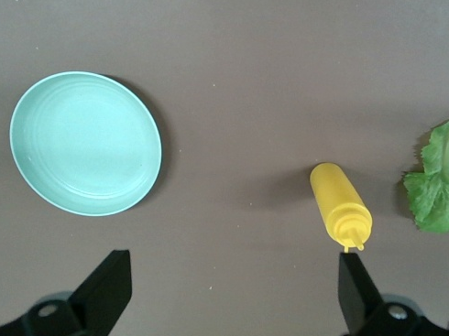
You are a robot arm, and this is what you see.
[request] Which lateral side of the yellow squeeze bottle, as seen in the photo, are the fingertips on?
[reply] left
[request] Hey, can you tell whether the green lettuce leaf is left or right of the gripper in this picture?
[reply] right
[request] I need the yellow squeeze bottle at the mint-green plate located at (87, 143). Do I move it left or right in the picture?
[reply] left
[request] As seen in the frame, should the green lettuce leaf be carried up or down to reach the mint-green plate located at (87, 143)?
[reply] up
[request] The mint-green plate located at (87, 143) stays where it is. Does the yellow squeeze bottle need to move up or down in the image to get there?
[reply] up
